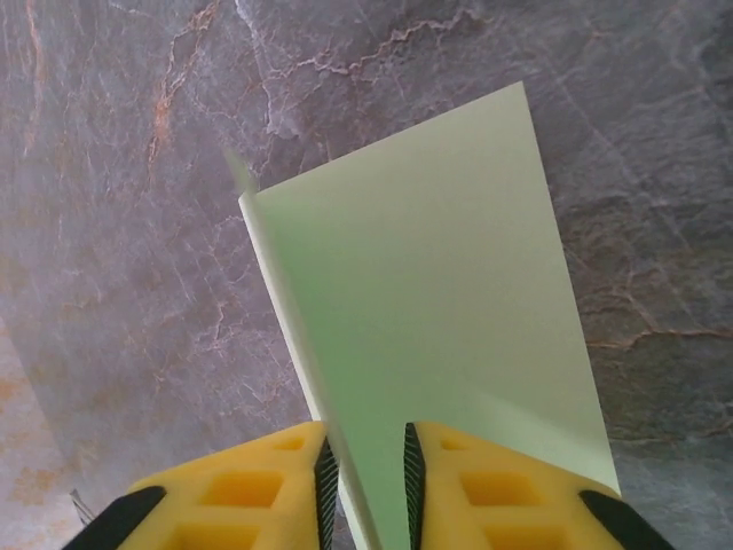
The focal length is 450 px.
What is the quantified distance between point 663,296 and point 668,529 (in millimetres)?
49

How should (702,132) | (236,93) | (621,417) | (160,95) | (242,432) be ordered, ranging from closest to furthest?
(702,132), (621,417), (236,93), (160,95), (242,432)

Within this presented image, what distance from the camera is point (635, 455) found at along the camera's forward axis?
0.286 feet

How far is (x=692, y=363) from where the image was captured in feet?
0.25

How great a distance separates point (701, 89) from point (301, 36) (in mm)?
84

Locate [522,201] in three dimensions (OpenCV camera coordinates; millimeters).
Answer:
(29, -13, 85)

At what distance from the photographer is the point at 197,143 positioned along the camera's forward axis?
0.15 m

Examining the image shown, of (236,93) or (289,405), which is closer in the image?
(236,93)

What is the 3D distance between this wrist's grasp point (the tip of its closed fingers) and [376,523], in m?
0.07

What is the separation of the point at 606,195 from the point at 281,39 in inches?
3.37

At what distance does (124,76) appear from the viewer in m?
0.17

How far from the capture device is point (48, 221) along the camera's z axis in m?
0.29

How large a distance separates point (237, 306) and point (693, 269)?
0.461 feet

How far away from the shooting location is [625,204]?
75mm

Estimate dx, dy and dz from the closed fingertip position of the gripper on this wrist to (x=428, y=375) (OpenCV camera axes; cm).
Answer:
(1.4, -1.0, 1.7)

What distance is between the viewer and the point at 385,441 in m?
0.13

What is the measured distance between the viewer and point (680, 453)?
0.08 metres

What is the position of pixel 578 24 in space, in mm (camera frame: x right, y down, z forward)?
(33, -40, 71)

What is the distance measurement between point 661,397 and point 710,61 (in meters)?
0.06

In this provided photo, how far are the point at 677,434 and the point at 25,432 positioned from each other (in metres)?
0.76

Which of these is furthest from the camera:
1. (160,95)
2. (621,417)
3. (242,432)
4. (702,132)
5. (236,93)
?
(242,432)

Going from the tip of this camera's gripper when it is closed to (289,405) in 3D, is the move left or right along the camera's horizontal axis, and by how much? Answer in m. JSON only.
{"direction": "left", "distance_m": 0.031}

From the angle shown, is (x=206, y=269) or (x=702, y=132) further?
(x=206, y=269)

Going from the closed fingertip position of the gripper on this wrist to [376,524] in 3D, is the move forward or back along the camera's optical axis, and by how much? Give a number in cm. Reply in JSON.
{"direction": "forward", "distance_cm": 5.5}

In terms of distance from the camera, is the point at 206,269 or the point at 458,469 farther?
the point at 206,269

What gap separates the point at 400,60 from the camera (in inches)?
3.67

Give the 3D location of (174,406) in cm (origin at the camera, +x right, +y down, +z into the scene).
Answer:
(-10.8, 7.4, 24.5)
